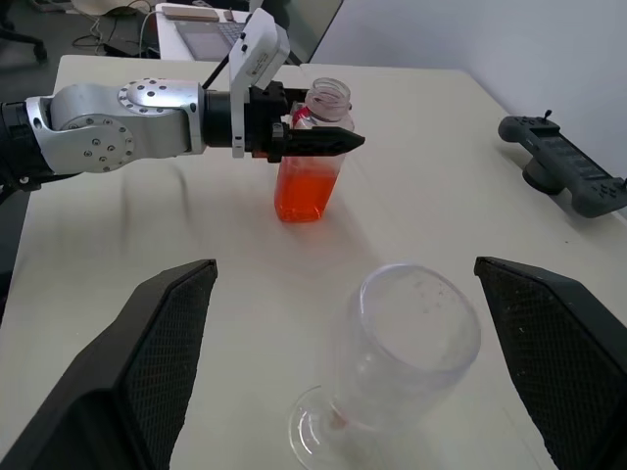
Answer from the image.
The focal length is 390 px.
From the lens, the surface at x=149, y=190 is about 43 centimetres away.
Measured from the camera, the surface at x=169, y=320 is 7 centimetres away.
The surface at x=149, y=190 and the surface at x=212, y=39 are 79 centimetres apart.
